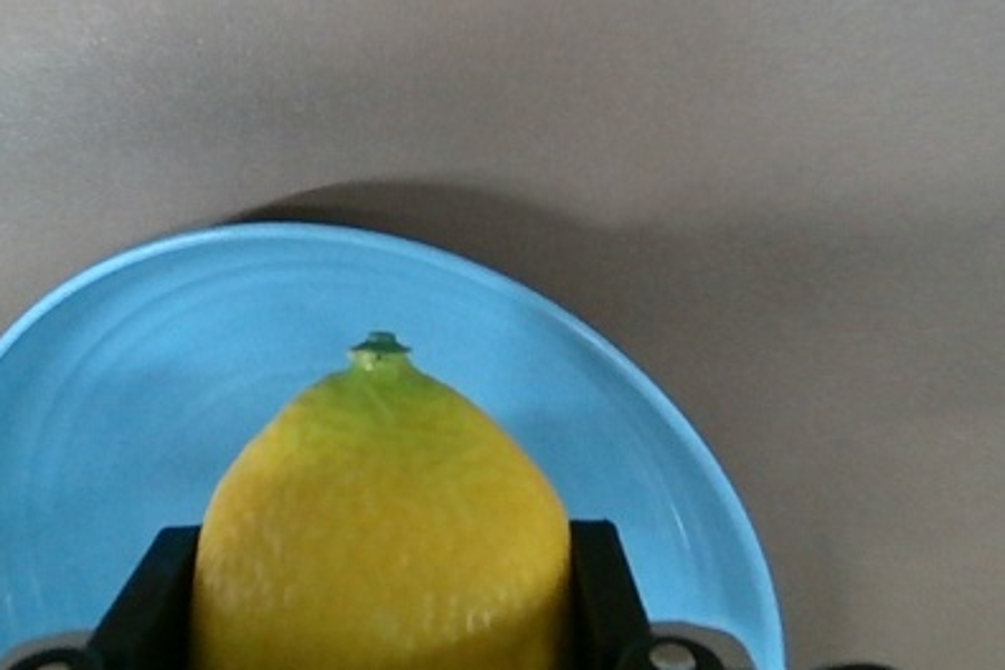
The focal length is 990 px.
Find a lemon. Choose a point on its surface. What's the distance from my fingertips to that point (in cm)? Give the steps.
Where the fingertips would meet: at (388, 562), depth: about 16.4 cm
Lemon: at (381, 582), depth: about 13.3 cm
Forward = object depth - fingertip depth = 13.3 - 16.4 = -3.1 cm
Right of the fingertips: about 0.1 cm
Down from the fingertips: about -0.9 cm
Total distance = sqrt(forward^2 + right^2 + down^2) = sqrt((-3.1)^2 + 0.1^2 + (-0.9)^2) = 3.2 cm
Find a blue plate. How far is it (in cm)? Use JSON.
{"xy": [100, 422], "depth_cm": 24.1}
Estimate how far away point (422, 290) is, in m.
0.211
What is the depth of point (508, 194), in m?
0.219
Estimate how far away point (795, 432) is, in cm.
21.8
